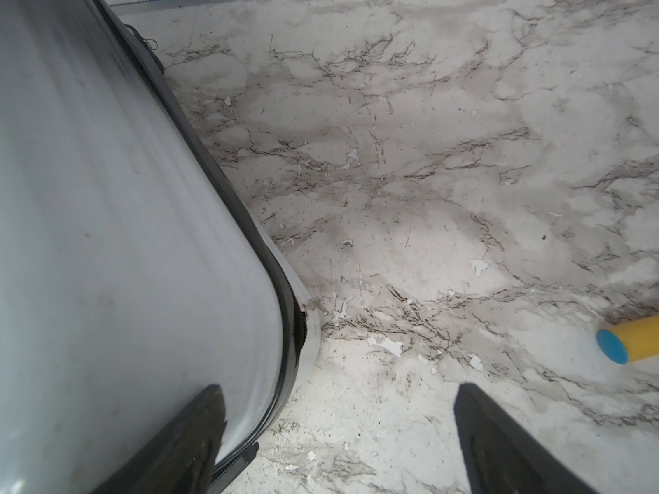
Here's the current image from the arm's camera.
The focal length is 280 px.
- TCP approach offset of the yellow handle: 95 millimetres
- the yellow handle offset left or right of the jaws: Right 223 millimetres
